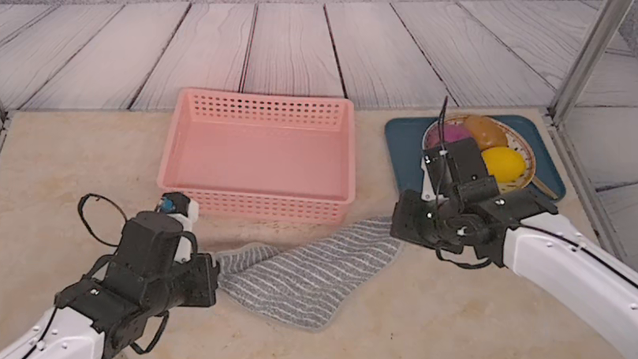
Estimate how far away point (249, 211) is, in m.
1.047
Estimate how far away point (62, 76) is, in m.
1.212
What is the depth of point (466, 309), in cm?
95.0
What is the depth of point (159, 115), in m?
1.248
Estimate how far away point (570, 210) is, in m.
1.083
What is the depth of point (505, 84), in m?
1.231
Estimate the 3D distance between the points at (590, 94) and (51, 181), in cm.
106.6
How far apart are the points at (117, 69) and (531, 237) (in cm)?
85.7
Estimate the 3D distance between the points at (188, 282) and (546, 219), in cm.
41.3
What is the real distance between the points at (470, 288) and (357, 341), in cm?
22.0
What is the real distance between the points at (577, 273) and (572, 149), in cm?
80.0
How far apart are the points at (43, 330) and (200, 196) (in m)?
0.489
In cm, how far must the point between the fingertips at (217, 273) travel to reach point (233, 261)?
3.0
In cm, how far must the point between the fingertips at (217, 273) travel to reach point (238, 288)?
3.9
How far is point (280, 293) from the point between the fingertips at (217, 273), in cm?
9.4
